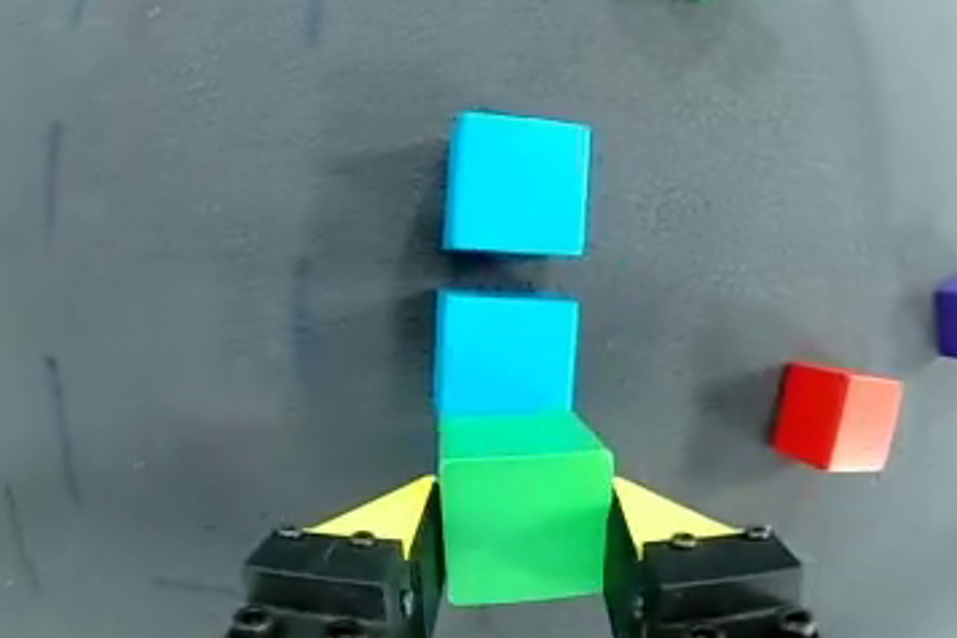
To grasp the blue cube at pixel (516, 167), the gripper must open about thirty-one millimetres.
